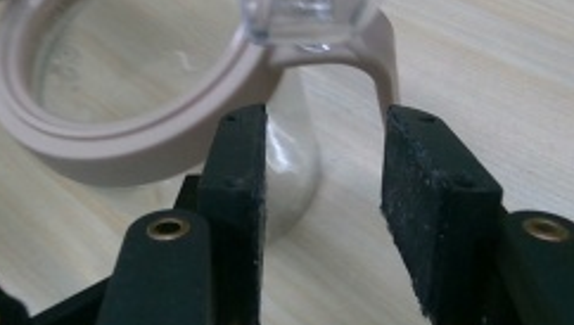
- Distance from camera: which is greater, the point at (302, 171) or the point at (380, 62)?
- My answer is the point at (302, 171).
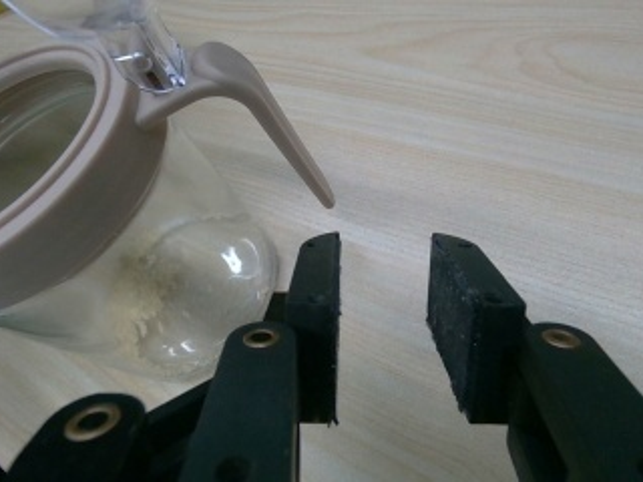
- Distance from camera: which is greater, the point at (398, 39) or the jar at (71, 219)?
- My answer is the point at (398, 39).
